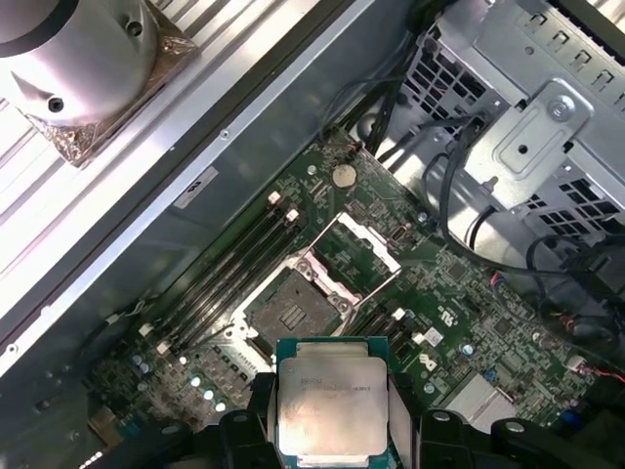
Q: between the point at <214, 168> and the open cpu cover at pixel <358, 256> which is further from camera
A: the open cpu cover at pixel <358, 256>
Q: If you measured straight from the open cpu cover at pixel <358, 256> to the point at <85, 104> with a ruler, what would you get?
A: 26.7 centimetres
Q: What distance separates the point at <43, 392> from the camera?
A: 24.3 centimetres
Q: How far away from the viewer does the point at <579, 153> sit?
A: 24.6 centimetres
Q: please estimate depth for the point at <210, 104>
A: 35.6 centimetres
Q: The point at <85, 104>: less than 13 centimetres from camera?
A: nope
